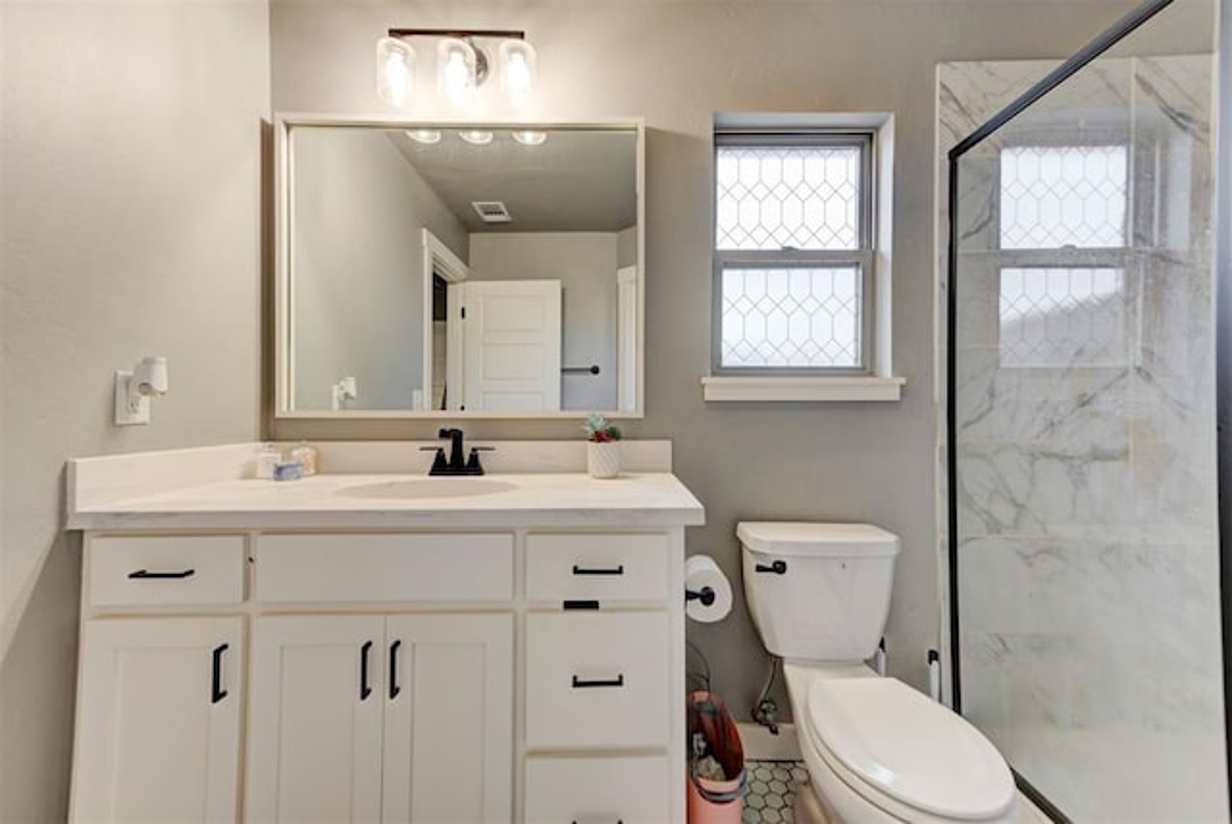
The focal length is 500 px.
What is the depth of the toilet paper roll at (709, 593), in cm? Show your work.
Edge pixels: (708, 555), (708, 623)
Physical size ≈ 16.2 cm
Apparent size = 623 - 555 = 68 px
Depth = focal length · physical size / apparent size = 500 · 16.2 / 68 = 119.1 cm
